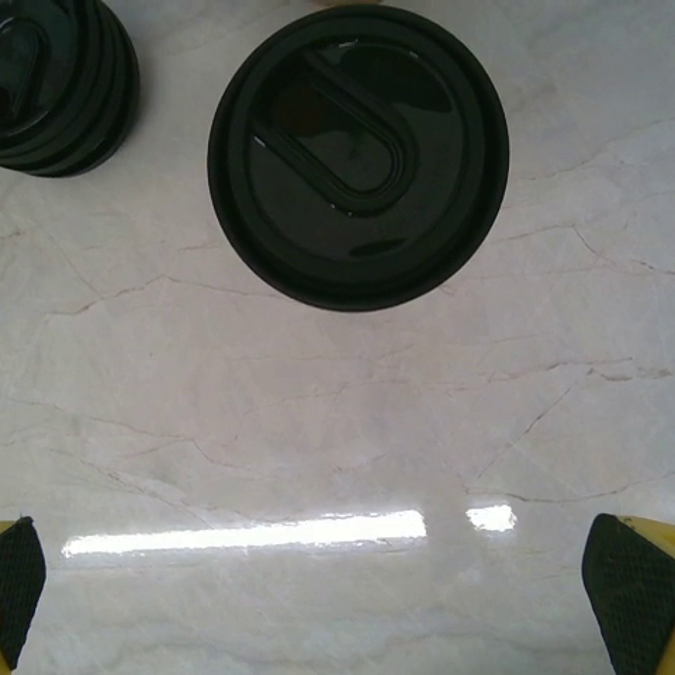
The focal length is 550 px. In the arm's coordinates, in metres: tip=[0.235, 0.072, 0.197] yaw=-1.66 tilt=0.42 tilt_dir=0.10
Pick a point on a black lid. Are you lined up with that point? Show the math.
Black lid: pixel (359, 156)
Spot straight below the gripper: (341, 392)
Error right in the picture ≈ 0.009 m
Error up in the picture ≈ 0.083 m
Picture right, in the arm's axes = (cos(yaw), sin(yaw)) = (cos(-1.66), sin(-1.66)) = (-0.089, -0.996)
Picture up, in the arm's axes = (-sin(yaw), cos(yaw)) = (0.996, -0.089)
Move = error right · picture right + error up · picture up = 0.009 · (-0.089, -0.996) + 0.083 · (0.996, -0.089) = (0.082, -0.016) m
Goal = tip + move = (0.235, 0.072) + (0.082, -0.016) = (0.317, 0.056) m
Distance to move = √(0.082² + (-0.016)²) = 0.084 m
Lined up (within 0.02 m)? 0.084 ≥ 0.02, so no
